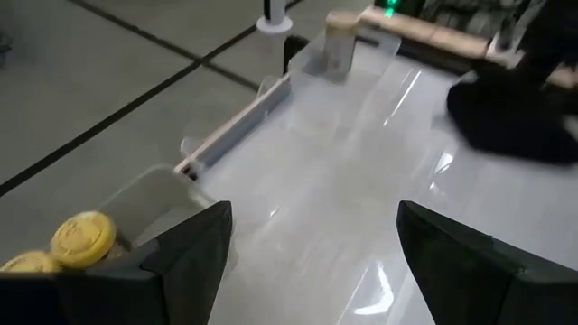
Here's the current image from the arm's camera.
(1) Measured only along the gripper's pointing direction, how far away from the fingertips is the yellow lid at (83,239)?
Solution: 12.2 cm
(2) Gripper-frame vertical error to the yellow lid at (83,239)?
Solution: Down by 9.5 cm
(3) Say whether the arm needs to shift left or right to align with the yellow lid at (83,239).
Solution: Left
